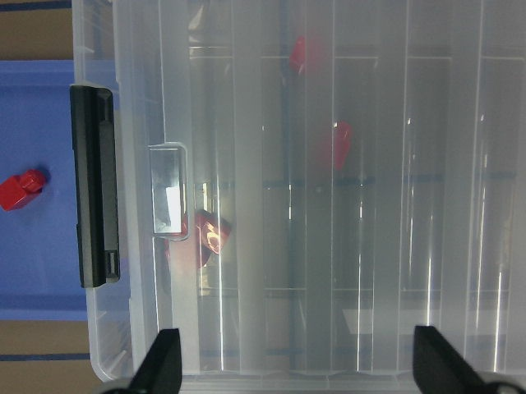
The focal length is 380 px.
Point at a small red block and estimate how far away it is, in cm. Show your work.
Pixel: (22, 189)
Endpoints: (12, 176), (30, 201)
Apparent span = √((30 - 12)² + (201 - 176)²) = 31 px
Actual span ≈ 3.8 cm
Distance from the camera = focal length × actual span / apparent span = 380 × 3.8 / 31 = 46.6 cm
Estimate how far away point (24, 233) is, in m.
0.515
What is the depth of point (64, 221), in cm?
51.3
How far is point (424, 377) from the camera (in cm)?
13.6
